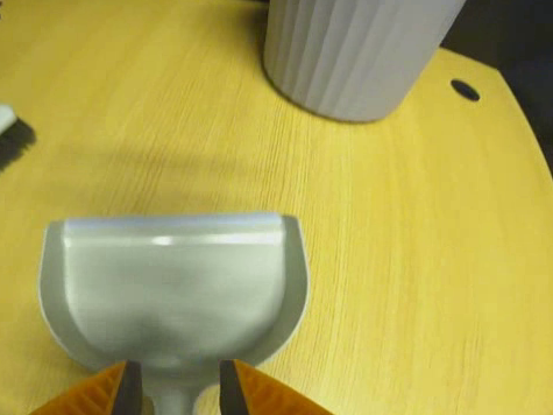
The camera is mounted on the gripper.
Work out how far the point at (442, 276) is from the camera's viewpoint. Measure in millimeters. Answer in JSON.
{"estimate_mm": 314}
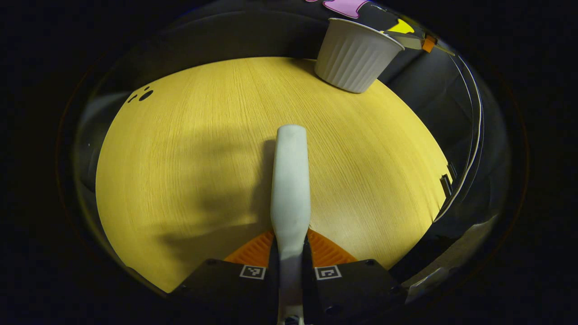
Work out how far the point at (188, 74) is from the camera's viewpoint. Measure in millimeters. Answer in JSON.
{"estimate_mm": 262}
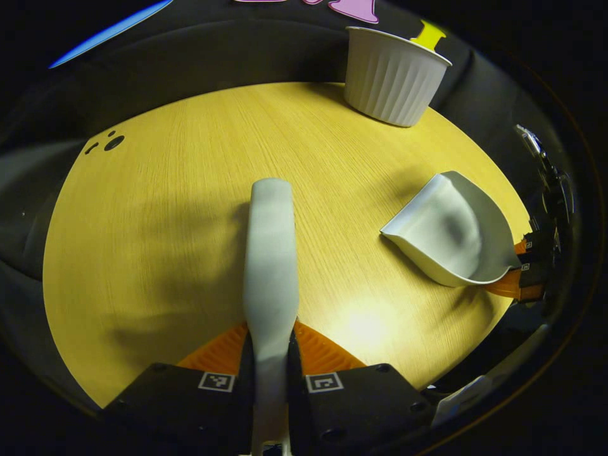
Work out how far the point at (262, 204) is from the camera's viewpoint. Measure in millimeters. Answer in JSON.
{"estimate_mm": 143}
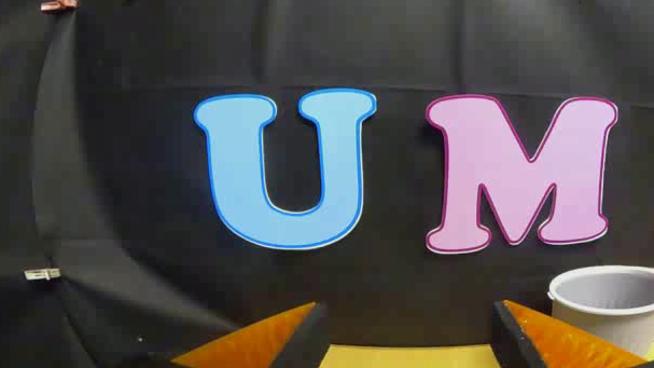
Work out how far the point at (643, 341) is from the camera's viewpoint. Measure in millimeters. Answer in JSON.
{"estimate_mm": 282}
